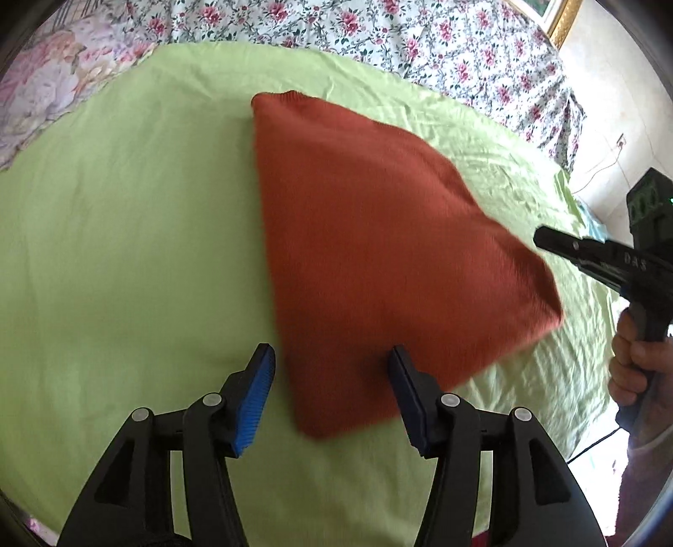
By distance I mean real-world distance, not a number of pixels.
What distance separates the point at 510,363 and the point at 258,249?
0.719 ft

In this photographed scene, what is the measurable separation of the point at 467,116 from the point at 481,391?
592 mm

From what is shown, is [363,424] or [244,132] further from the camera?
[244,132]

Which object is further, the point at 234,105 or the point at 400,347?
the point at 234,105

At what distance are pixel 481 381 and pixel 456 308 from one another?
0.067 metres

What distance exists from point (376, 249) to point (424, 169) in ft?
0.464

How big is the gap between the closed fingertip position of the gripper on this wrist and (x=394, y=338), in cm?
3.5

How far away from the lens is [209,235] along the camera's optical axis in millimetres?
166

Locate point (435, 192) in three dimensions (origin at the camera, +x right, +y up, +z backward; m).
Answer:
(0.094, 0.081, -0.211)

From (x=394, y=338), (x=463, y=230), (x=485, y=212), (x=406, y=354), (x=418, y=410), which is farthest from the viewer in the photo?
(x=485, y=212)

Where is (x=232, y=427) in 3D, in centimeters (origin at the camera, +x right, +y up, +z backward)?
(-3.1, -4.5, -6.7)

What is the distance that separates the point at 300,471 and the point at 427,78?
69.5 cm

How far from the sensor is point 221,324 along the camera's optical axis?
139 mm

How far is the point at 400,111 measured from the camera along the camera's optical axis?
0.380m

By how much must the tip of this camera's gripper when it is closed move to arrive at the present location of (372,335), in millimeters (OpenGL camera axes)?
(22, 7, -3)

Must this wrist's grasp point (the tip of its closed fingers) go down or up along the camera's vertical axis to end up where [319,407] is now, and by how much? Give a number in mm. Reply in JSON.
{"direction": "down", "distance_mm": 24}

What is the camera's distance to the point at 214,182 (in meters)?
0.193

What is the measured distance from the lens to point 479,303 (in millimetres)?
157

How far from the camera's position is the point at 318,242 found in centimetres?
15.1

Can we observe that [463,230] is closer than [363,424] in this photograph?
No

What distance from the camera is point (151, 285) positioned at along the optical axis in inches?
5.33

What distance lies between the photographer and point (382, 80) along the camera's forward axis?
404 mm

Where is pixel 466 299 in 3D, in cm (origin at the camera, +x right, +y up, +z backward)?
(8.9, -1.1, -15.6)

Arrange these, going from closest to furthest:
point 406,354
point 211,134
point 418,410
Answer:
point 418,410 → point 406,354 → point 211,134

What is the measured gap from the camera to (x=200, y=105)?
25.1 centimetres

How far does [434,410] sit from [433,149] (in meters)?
0.305

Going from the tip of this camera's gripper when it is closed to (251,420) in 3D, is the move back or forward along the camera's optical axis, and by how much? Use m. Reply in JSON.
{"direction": "back", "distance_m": 0.052}
